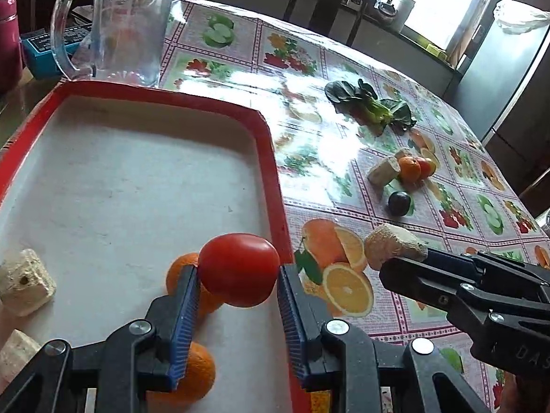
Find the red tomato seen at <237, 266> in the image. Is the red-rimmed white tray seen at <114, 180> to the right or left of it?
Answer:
left
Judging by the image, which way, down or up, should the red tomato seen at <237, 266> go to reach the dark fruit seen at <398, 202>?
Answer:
up
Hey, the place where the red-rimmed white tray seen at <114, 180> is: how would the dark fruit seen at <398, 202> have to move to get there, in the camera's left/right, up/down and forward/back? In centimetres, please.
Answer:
27 cm left, 2 cm up, 6 cm back
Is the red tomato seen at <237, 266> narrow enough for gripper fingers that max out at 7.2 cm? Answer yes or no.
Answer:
yes
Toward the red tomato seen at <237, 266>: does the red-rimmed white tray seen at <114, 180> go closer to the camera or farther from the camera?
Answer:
closer
